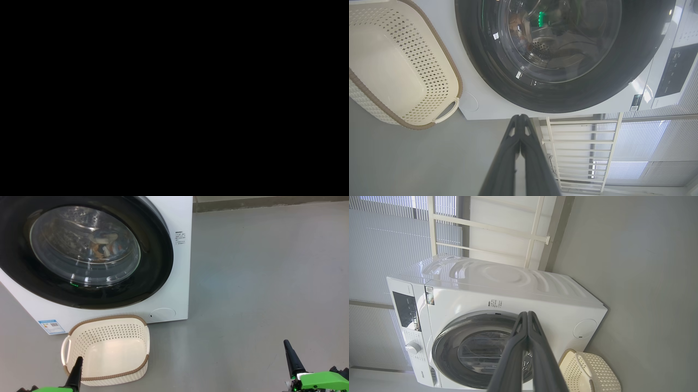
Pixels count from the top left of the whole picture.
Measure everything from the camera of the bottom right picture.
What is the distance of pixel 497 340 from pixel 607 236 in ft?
2.231

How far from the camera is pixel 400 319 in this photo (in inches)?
18.39

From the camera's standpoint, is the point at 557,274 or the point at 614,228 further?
the point at 557,274

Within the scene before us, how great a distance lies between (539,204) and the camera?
3.207ft

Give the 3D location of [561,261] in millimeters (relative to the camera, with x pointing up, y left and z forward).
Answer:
(260, -317, 1094)

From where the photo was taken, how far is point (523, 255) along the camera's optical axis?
44.83 inches

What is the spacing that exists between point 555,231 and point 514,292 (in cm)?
81.0

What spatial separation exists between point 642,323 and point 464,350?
2.139 ft

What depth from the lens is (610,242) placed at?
0.581 meters

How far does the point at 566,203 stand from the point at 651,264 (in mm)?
828

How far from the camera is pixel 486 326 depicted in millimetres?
460

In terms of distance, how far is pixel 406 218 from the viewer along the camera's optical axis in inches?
37.88

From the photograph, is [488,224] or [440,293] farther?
[488,224]

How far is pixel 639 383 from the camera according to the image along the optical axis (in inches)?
15.18

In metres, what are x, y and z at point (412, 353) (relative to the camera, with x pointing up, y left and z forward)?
(-0.245, 0.450, 0.524)

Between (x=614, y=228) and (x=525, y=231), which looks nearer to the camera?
(x=614, y=228)

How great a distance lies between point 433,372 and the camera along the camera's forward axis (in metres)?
0.585
